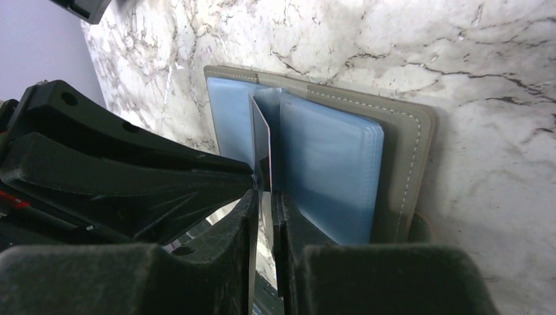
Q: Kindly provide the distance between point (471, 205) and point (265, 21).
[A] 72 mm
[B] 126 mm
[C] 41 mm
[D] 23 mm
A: B
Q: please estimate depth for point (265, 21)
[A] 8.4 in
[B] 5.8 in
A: B
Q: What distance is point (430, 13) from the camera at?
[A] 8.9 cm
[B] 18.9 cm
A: A
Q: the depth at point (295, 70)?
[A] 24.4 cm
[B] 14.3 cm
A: B
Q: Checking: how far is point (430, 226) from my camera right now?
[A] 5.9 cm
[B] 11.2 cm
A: B
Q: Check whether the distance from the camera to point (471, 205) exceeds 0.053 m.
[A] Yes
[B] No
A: A
